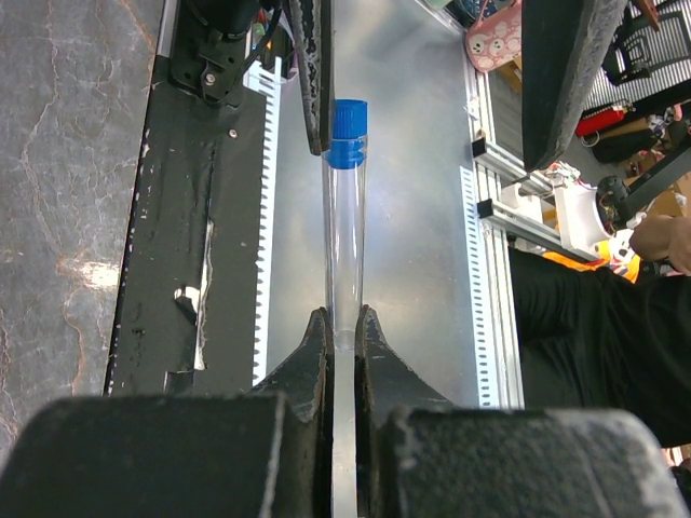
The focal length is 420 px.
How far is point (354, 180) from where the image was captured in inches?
4.56

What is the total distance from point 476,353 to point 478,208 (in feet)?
0.781

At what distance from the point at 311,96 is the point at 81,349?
0.292 m

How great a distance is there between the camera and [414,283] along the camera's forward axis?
55.3 cm

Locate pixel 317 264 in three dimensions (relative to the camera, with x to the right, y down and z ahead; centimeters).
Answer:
(-3.6, 0.5, 45.3)

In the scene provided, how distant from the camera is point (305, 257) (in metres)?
0.444

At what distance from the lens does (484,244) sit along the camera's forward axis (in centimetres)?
68.5

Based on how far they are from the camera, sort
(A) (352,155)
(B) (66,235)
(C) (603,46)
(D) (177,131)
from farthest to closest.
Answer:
(D) (177,131) > (B) (66,235) > (A) (352,155) > (C) (603,46)

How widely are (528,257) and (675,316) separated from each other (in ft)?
1.002

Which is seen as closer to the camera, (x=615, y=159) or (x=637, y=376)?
(x=637, y=376)

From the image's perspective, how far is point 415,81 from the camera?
66.3cm

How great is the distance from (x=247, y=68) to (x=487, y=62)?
0.551 m

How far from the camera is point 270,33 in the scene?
0.453 m

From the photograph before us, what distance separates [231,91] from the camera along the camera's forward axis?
0.417 meters

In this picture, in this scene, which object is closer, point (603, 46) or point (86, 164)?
point (603, 46)

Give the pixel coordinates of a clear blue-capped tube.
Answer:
(346, 216)

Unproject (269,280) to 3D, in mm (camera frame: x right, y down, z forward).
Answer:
(-79, 19, 409)

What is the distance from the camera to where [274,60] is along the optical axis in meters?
0.476
